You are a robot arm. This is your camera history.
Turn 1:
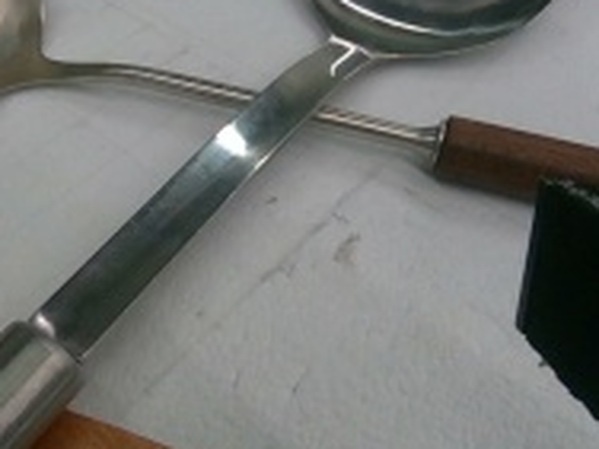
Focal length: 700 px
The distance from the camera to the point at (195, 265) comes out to seven inches.
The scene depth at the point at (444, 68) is nine inches.
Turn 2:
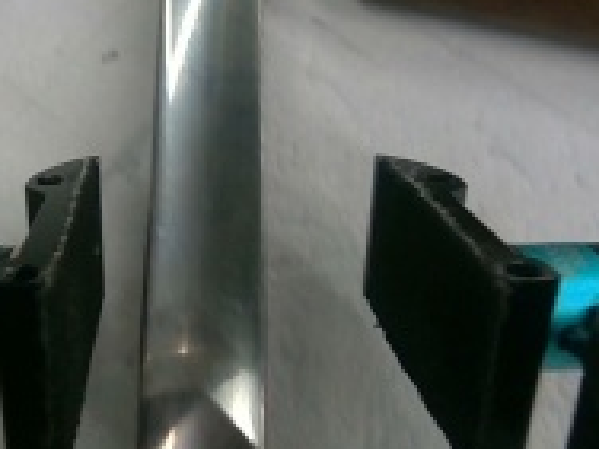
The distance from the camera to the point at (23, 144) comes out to five inches.
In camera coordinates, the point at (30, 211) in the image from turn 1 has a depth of seven inches.
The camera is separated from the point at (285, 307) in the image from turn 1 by seven inches.
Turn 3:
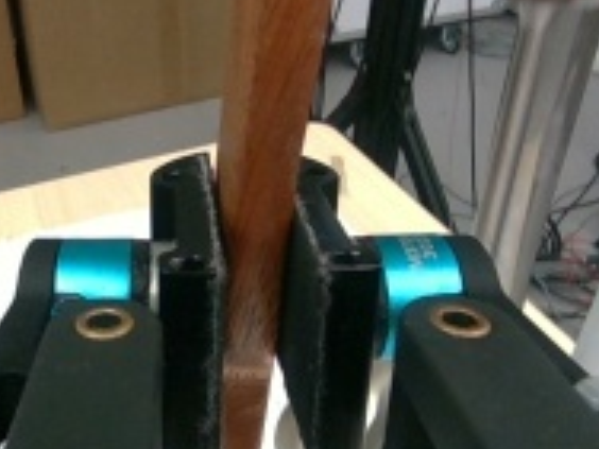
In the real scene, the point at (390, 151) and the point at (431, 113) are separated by twenty-eight inches, point to point.
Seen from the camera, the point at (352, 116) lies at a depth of sixty inches.
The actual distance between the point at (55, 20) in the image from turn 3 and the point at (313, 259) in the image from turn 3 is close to seventy-two inches.
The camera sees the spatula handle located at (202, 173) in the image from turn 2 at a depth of four inches.
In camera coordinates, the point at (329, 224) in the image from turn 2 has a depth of five inches.
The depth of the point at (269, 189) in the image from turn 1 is eight inches.
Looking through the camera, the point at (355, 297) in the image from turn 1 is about seven inches away.
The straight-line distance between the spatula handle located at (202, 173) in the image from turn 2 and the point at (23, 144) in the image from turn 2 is two inches.
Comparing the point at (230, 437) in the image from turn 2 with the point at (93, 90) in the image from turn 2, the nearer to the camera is the point at (230, 437) in the image from turn 2.
